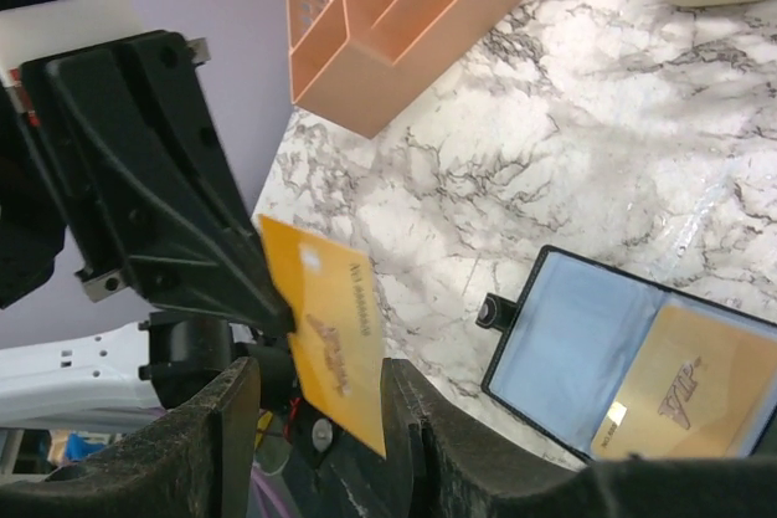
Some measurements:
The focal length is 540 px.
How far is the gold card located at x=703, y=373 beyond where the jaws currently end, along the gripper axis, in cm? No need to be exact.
5
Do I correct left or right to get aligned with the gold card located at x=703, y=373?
right
